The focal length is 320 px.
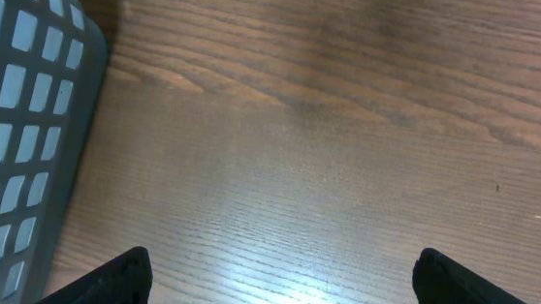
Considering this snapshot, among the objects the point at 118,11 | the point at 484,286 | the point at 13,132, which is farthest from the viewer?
the point at 118,11

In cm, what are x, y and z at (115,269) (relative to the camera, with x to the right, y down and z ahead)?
(-4.0, 3.0, 8.1)

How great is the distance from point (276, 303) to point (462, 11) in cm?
29.4

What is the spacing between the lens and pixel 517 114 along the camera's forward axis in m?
0.247

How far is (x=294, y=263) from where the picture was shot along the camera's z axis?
0.272 metres

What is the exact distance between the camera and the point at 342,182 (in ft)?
0.875

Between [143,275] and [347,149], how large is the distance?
20.2 cm

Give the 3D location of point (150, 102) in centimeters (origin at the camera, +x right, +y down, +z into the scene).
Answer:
(-10.9, -4.6, 29.2)

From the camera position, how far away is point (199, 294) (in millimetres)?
284

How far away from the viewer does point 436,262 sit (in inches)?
3.22

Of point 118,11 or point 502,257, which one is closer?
point 502,257

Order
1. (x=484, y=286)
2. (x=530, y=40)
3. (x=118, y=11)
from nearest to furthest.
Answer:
1. (x=484, y=286)
2. (x=530, y=40)
3. (x=118, y=11)

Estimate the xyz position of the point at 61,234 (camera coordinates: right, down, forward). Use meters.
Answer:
(-0.199, 0.079, 0.304)

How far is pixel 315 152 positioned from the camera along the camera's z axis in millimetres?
270

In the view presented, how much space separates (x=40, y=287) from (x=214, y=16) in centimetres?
29.3

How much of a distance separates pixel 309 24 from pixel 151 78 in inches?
5.92

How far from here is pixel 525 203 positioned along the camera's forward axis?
245 mm

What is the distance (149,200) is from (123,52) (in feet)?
0.458

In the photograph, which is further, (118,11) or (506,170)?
(118,11)

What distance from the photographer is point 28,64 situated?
0.666 feet

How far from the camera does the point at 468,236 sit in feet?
0.824

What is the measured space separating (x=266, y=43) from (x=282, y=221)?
15.7cm

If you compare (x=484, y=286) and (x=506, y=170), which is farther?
(x=506, y=170)
